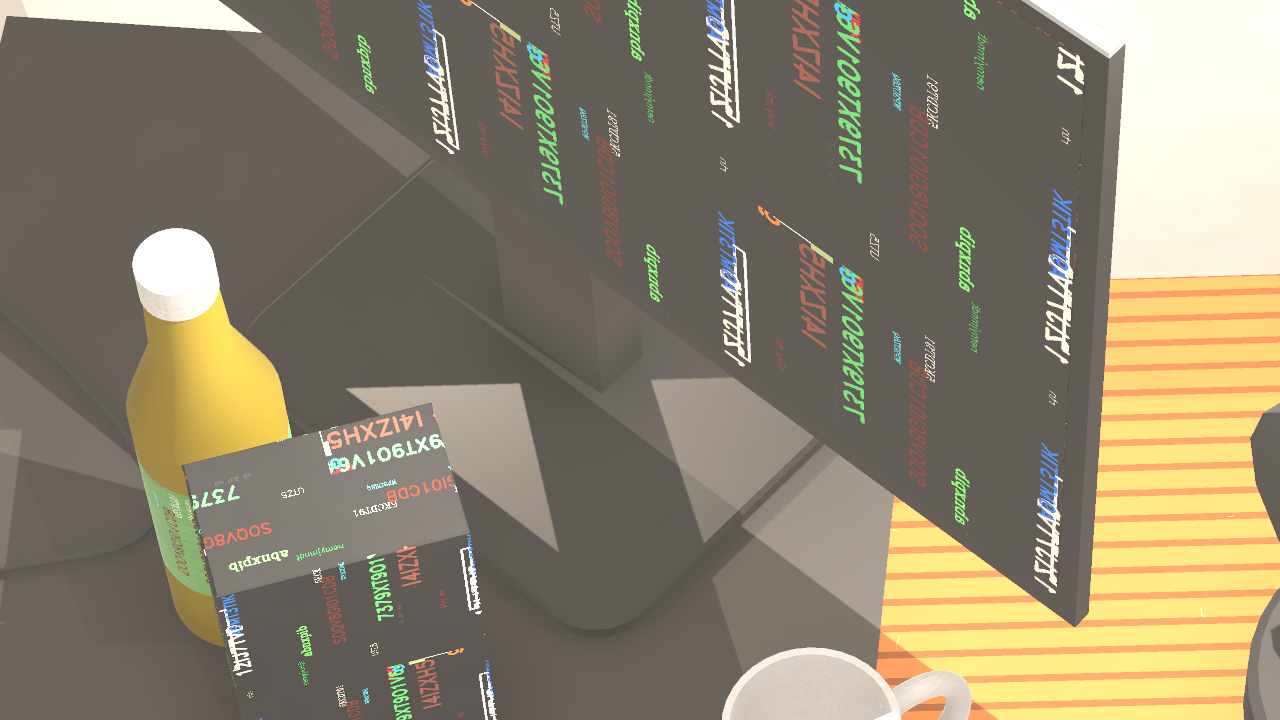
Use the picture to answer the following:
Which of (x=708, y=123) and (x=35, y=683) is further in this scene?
(x=35, y=683)

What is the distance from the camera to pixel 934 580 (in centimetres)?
192.2

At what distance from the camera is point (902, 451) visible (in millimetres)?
1773

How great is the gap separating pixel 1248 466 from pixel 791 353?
0.25 meters

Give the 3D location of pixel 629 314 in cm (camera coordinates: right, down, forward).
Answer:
(-0.4, -1.9, 194.3)

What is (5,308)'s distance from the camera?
6.602 feet

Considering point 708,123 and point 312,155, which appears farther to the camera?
point 312,155

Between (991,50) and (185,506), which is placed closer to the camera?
(991,50)

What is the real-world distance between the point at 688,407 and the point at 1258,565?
242mm

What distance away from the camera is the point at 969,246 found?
1.63 meters

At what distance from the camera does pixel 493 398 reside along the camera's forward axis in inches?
77.47

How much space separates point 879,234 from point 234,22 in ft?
2.23

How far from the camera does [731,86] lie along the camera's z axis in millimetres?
1673

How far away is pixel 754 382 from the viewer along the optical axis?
182.7cm

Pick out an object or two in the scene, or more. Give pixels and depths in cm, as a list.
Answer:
- box (345,575): 174.7 cm

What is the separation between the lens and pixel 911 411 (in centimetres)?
174.5

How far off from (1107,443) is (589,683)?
0.24 m

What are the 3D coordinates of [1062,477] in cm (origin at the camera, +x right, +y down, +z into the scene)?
(15.0, 4.2, 169.3)
